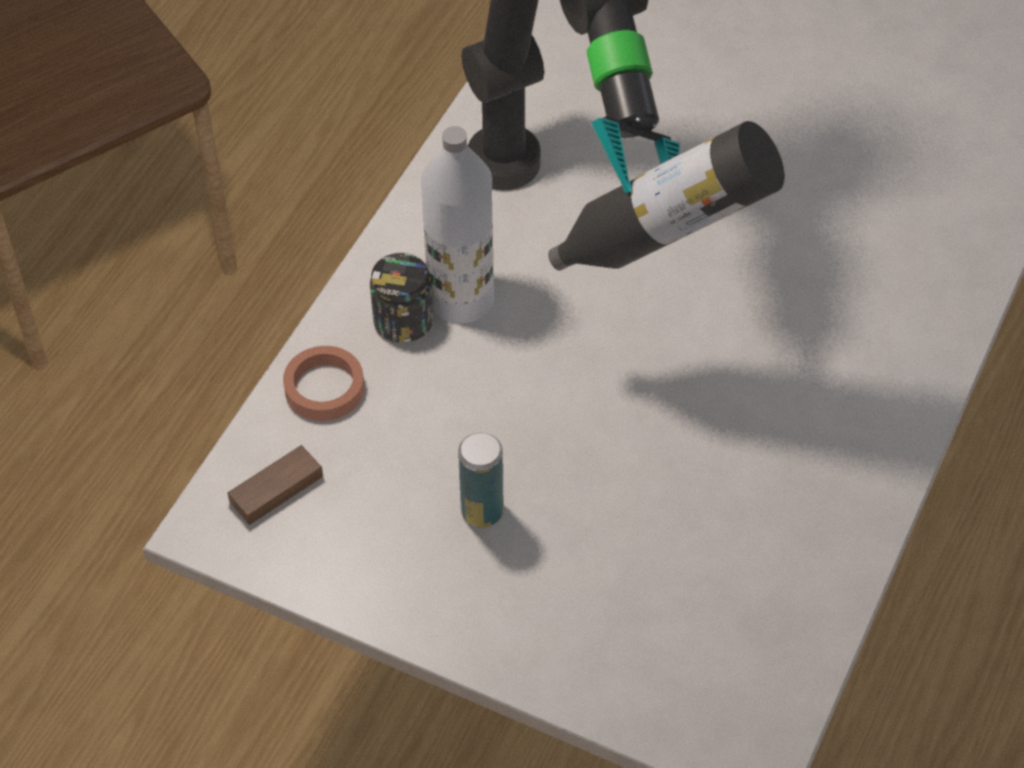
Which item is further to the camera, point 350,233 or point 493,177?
point 350,233

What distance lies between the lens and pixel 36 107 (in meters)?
3.294

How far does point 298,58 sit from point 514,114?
4.514ft

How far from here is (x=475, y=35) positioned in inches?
159.20

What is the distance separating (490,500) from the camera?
2441 millimetres

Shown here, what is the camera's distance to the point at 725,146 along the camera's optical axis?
228.4 cm

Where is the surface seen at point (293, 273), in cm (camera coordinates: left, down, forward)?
(39.5, -20.0, 368.1)

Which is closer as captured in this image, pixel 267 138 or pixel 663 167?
pixel 663 167

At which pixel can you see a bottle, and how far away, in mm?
[458, 230], 2529 mm

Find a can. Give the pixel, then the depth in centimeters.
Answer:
(481,479), 240.0 centimeters

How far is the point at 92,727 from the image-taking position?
3.141 metres

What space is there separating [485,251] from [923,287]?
1.955 ft

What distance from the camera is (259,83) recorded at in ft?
13.017

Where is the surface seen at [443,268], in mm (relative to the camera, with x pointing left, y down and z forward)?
(87, -147, 2595)

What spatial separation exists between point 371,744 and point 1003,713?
97.7cm

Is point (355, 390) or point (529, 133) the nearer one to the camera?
point (355, 390)

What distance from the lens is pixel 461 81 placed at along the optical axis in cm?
396.8

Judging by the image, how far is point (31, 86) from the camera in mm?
3323

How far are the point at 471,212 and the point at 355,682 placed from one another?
978 mm
